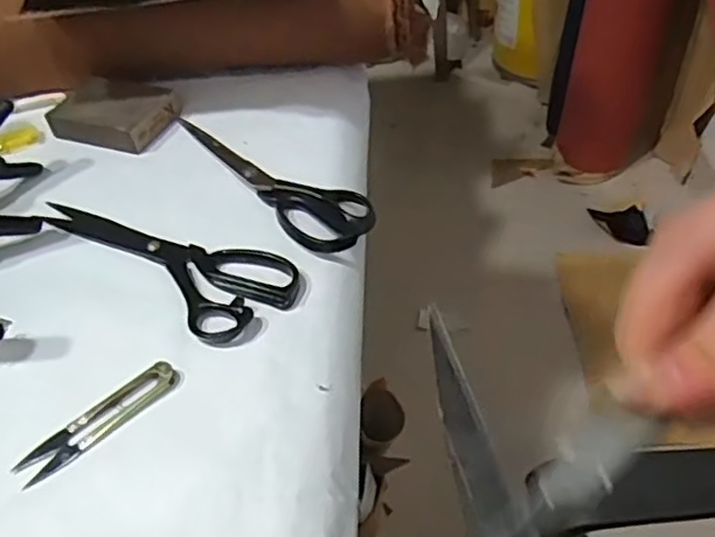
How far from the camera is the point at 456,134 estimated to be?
1764mm

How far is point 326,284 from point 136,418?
0.155m

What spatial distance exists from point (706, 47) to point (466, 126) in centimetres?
60.0

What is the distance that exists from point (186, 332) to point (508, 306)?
0.994 meters

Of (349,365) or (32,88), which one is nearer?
(349,365)

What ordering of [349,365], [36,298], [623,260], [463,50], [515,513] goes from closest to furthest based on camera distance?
[515,513] < [349,365] < [36,298] < [623,260] < [463,50]

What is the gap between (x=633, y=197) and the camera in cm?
148.5

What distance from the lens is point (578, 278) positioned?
4.484ft

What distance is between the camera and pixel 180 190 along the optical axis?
55.3cm

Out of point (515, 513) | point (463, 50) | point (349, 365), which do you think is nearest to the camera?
point (515, 513)

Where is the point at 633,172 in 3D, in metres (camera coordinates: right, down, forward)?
(0.627, -0.219, 1.540)

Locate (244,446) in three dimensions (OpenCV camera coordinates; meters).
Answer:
(-0.064, 0.101, 0.383)

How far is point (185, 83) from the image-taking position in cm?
67.2

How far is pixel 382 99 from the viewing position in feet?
6.039

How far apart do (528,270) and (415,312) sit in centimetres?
26.7

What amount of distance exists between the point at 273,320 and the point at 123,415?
0.362 ft

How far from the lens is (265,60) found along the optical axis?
0.654m

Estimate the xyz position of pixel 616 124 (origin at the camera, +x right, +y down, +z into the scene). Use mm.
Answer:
(651, -363, 1708)

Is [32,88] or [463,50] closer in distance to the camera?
[32,88]

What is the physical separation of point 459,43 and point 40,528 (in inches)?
78.39

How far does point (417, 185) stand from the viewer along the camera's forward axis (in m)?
1.660

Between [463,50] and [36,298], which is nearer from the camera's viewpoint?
[36,298]

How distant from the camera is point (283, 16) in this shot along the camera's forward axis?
0.602m
